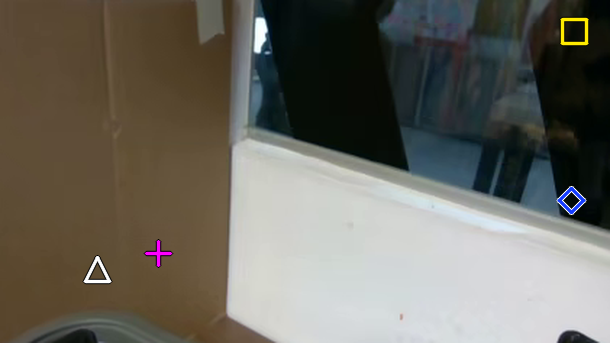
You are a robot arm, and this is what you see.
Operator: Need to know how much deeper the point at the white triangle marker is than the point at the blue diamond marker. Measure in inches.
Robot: 3
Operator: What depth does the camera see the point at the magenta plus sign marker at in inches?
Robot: 29
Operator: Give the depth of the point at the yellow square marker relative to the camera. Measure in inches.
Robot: 20
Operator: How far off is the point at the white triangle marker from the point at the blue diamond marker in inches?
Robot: 24
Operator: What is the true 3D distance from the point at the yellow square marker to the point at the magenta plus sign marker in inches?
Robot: 25
